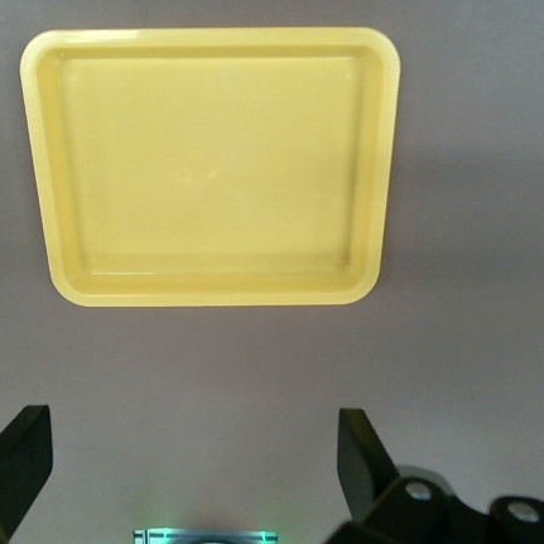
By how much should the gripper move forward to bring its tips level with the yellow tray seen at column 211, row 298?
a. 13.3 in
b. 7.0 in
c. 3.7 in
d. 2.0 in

a

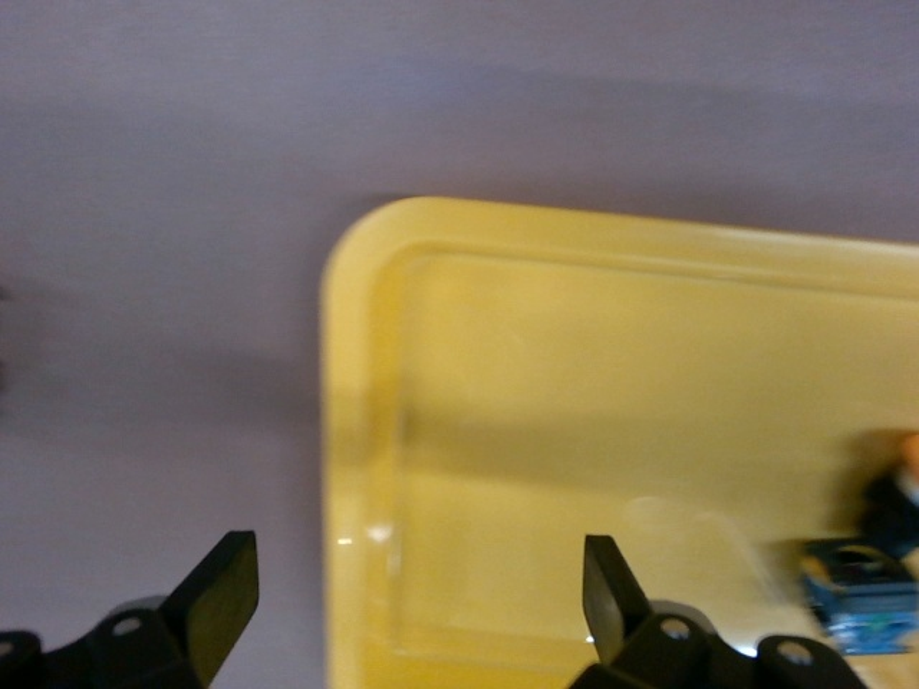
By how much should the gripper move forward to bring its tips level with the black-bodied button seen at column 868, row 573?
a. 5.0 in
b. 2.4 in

b

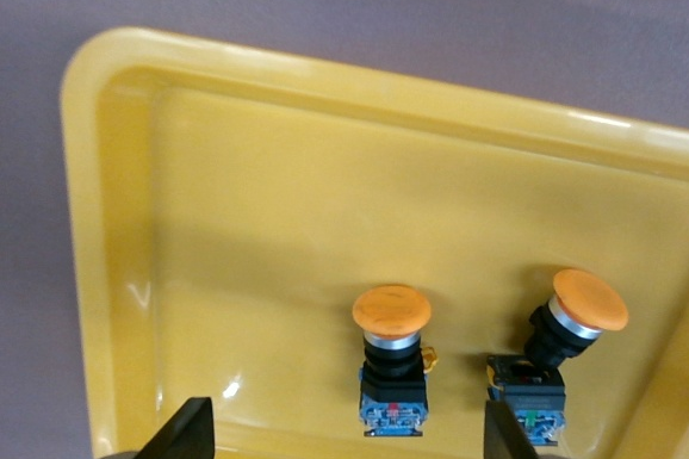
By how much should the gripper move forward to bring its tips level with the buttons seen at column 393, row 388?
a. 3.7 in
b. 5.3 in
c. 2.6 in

c

